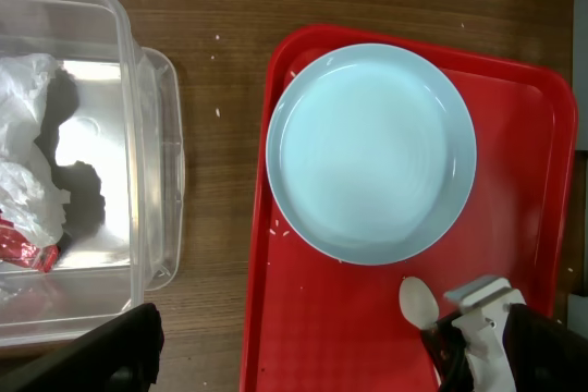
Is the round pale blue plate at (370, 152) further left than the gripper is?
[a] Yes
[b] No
b
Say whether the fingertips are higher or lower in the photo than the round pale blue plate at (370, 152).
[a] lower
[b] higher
a
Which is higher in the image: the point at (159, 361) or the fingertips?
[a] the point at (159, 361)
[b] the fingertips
b
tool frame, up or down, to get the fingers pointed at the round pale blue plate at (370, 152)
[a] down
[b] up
a
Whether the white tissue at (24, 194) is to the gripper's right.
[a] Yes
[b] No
b
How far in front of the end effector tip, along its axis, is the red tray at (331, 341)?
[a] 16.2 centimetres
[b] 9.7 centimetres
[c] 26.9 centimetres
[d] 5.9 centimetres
a
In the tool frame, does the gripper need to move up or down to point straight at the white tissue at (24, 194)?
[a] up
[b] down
b
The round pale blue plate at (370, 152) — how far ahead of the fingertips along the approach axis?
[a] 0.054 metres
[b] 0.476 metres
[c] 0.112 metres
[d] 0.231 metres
d
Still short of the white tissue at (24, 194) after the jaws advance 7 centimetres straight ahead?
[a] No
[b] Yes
b
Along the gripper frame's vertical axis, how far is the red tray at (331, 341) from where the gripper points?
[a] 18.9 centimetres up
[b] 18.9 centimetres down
b
